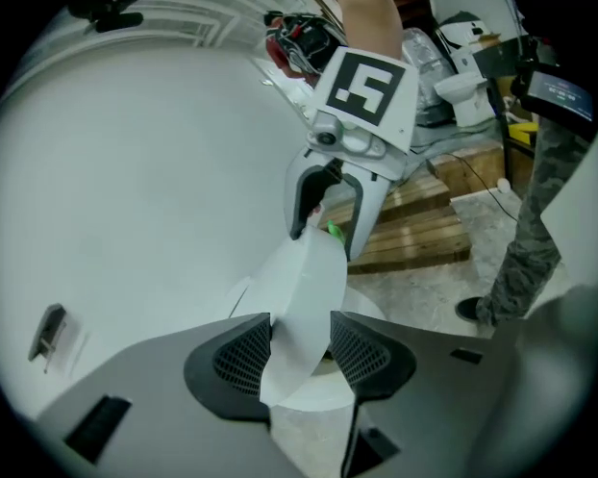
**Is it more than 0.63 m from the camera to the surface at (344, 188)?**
yes

